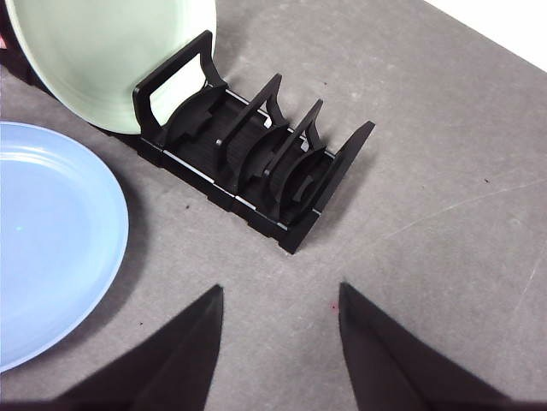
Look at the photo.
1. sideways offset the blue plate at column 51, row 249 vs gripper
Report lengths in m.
Left by 0.175 m
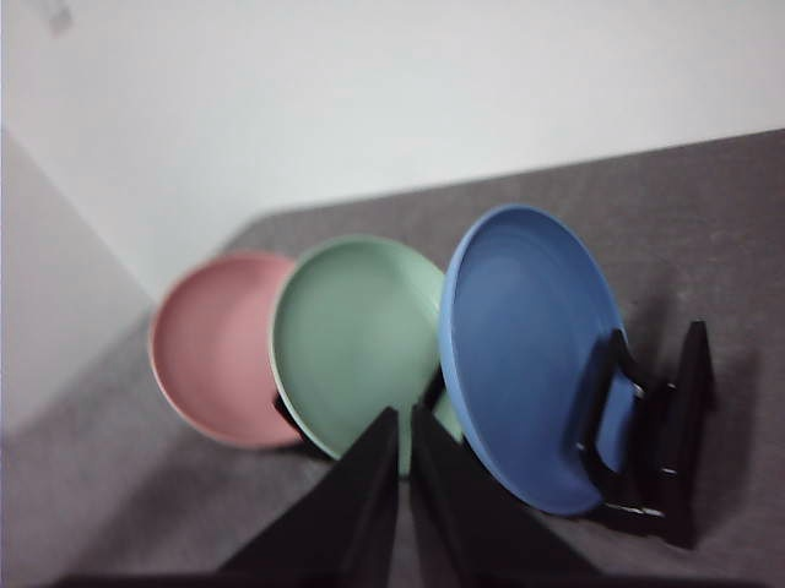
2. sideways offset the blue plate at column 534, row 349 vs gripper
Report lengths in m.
Right by 0.091 m
